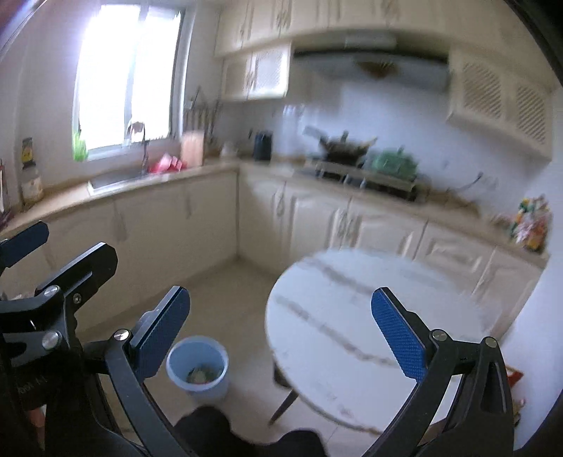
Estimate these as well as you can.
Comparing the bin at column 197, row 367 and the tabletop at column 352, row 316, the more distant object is the bin.
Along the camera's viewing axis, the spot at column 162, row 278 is 1.2 meters out.
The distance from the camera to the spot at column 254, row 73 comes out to 1.5 meters.
